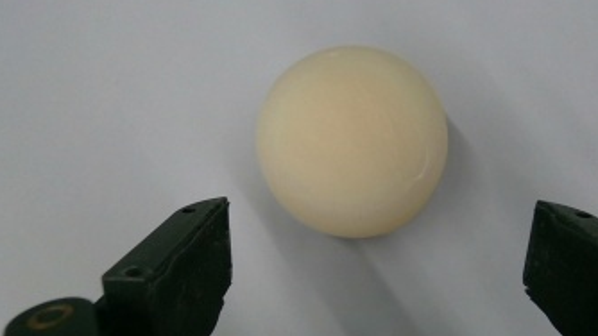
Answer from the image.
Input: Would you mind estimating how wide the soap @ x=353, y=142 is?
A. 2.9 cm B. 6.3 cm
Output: B
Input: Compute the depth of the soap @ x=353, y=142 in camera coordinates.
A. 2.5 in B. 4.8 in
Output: B
